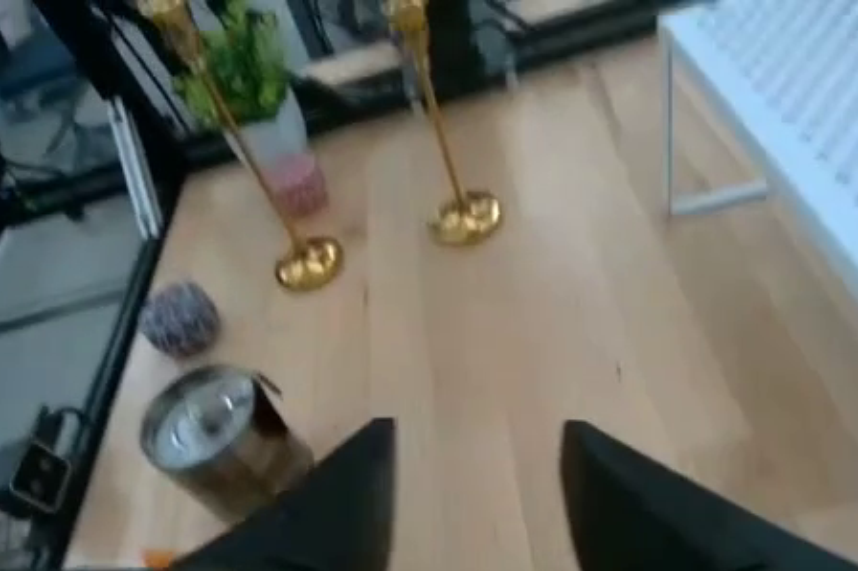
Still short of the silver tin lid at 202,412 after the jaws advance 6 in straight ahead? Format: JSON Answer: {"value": true}
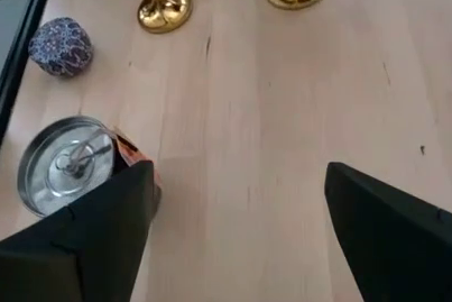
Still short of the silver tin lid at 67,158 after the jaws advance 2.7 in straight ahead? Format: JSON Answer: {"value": true}
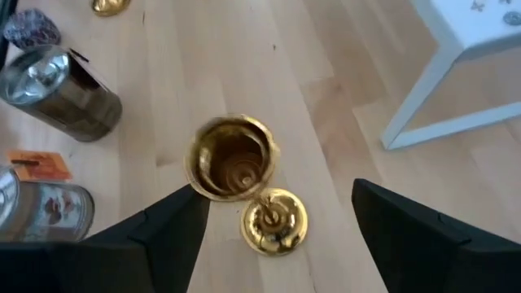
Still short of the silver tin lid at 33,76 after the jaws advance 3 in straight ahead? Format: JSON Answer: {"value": true}
